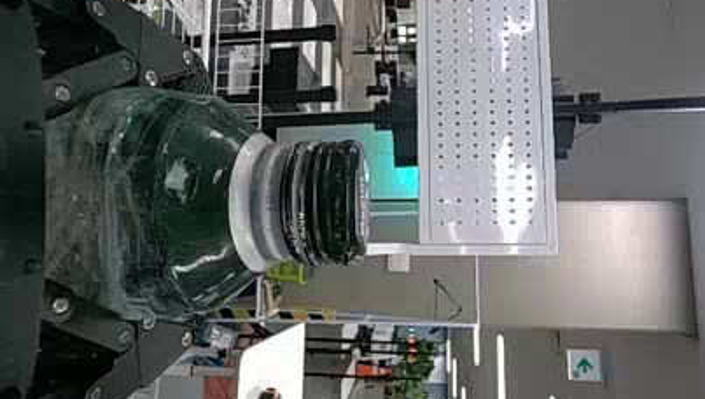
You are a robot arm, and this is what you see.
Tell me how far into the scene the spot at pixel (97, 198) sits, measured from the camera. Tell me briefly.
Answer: The range from the camera to the spot at pixel (97, 198) is 9.8 centimetres.
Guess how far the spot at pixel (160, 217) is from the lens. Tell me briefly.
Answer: The distance between the lens and the spot at pixel (160, 217) is 9.7 centimetres.
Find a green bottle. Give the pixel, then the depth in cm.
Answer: (212, 200), 10.1 centimetres
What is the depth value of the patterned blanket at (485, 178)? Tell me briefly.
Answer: This photo doesn't show any patterned blanket.
